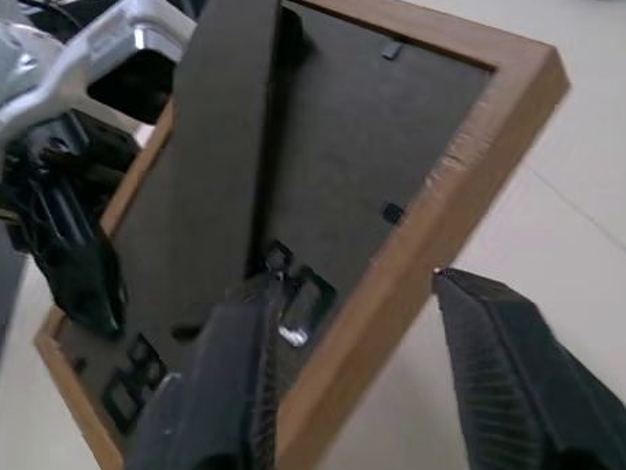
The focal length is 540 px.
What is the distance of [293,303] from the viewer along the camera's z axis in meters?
0.144

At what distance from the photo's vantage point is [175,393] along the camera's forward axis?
0.065 metres

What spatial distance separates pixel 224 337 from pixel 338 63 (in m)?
0.111

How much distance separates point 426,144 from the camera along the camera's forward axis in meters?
0.136

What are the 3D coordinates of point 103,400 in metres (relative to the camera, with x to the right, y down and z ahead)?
(-0.071, 0.056, 0.181)

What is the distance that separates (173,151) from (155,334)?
0.197 feet

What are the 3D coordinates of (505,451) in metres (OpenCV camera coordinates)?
(0.024, 0.027, 0.068)

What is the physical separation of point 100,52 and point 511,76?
16.0 cm

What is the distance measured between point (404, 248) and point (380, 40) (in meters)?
0.064

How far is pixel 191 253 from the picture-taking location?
165mm

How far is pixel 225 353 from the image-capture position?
2.75 inches

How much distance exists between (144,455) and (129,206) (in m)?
0.153

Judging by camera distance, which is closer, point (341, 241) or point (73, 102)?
point (341, 241)

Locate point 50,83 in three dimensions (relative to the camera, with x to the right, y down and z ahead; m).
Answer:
(-0.109, -0.063, 0.222)

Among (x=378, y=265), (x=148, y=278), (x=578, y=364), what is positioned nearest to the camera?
(x=578, y=364)

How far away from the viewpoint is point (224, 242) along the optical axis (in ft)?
0.516

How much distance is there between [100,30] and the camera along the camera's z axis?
0.213 meters

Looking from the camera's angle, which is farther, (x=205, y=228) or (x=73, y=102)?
(x=73, y=102)

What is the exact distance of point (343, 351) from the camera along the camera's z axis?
0.128 m

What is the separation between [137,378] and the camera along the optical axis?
0.174 meters

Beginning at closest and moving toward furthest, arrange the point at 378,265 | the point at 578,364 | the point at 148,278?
the point at 578,364 → the point at 378,265 → the point at 148,278

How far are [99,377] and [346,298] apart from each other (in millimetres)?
103

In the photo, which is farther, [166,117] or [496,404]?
[166,117]
